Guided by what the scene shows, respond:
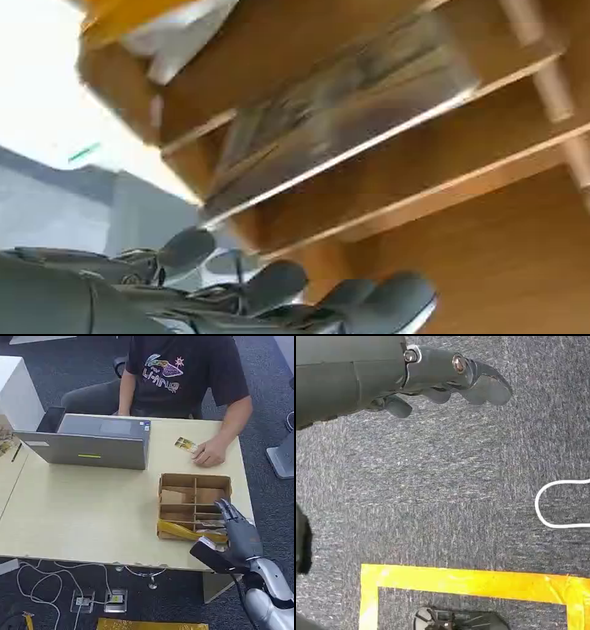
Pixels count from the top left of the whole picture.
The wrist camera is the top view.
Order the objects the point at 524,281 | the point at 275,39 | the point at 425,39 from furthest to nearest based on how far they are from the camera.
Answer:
the point at 524,281, the point at 275,39, the point at 425,39

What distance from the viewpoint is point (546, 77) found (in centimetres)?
14.3

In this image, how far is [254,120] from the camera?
14.1cm

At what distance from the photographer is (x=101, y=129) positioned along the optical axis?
23.1 cm

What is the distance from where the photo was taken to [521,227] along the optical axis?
224 millimetres

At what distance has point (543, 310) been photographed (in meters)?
0.21

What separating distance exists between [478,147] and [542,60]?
0.03 m

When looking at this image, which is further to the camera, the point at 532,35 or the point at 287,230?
the point at 287,230

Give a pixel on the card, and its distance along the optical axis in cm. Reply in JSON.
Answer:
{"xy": [334, 105], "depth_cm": 11.9}

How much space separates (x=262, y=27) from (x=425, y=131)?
58 millimetres

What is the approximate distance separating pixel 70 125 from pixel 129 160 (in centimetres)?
7.9

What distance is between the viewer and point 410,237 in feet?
0.80

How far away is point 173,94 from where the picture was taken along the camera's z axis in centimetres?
16.5

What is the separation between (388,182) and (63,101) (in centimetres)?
12.4

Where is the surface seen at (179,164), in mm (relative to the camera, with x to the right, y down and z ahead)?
(-34, -1, 169)

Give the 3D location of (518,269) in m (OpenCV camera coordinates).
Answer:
(0.082, 0.038, 0.219)

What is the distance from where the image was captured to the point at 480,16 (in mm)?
148

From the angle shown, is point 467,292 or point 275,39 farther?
point 467,292
